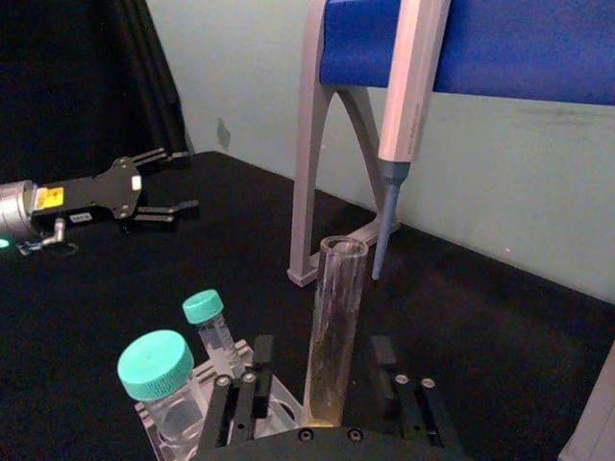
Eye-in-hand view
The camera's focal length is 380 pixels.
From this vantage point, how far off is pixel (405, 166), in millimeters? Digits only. 260
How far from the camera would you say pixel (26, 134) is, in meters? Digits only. 0.834
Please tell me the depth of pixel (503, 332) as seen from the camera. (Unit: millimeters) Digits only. 323
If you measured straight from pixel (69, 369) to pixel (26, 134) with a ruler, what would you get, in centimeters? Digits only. 71.5
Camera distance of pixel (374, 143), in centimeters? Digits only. 41.1
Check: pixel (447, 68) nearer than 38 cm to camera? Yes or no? yes
